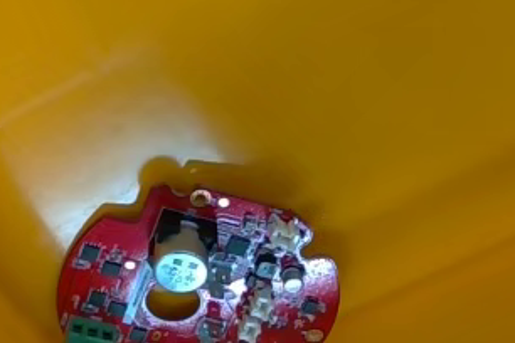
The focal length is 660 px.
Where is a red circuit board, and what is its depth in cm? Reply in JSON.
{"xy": [113, 273], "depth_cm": 20.4}
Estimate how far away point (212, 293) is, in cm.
20.8
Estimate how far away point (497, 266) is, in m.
0.230
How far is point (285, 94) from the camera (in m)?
0.187
